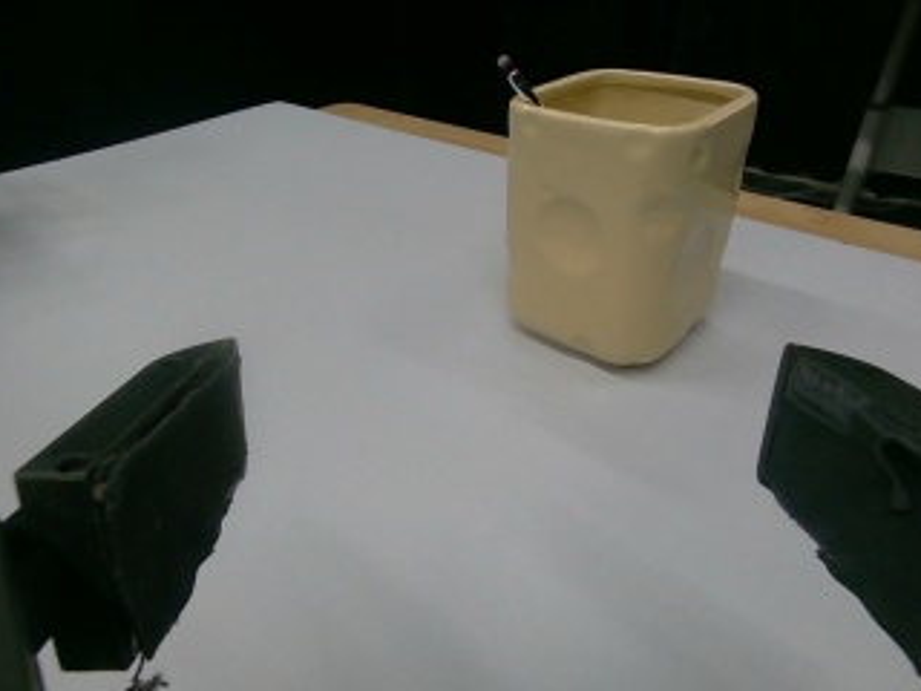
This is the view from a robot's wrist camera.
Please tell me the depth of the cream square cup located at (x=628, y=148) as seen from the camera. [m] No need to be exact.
0.23
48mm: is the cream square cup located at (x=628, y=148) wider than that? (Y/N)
Y
